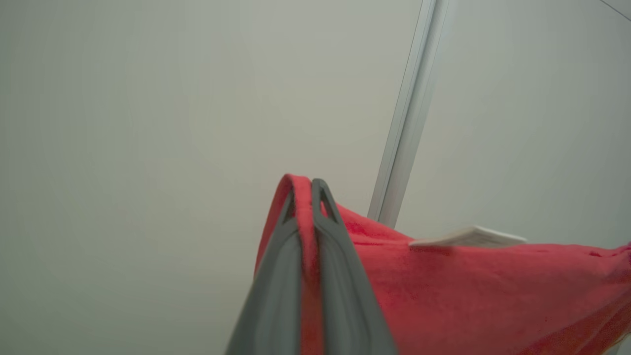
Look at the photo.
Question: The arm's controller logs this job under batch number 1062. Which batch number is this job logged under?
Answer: Batch number 1062

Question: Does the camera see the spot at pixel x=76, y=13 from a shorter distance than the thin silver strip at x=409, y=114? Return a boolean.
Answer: True

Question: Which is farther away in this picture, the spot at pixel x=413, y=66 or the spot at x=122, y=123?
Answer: The spot at pixel x=413, y=66

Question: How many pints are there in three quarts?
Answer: There are six pints in three quarts.

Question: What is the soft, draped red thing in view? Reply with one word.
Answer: Cloth

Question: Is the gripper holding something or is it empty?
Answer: Holding something

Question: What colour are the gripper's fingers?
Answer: The gripper's fingers are grey.

